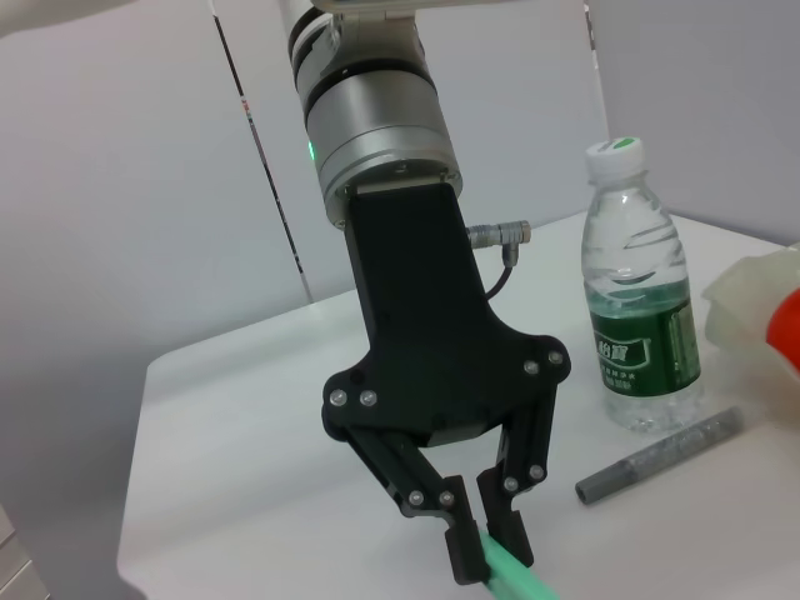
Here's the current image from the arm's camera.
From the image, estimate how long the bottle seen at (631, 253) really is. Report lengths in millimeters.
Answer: 177
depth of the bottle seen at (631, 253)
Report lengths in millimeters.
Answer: 430
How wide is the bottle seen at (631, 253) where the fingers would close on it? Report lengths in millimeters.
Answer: 56
